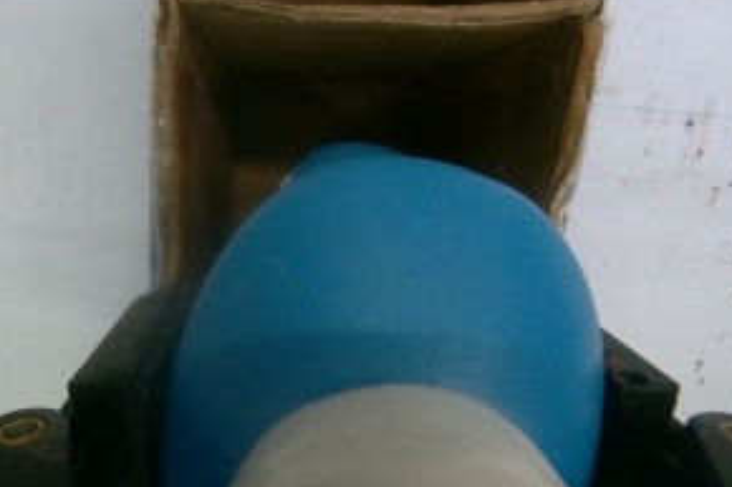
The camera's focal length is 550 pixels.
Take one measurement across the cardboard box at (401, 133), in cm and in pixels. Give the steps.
Actual size ≈ 10.2 cm
Edge pixels: (157, 133), (581, 133)
Size in pixels = 581 - 157 = 424 px
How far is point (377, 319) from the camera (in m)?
0.07
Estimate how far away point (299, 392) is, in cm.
6.9
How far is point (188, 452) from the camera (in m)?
0.08
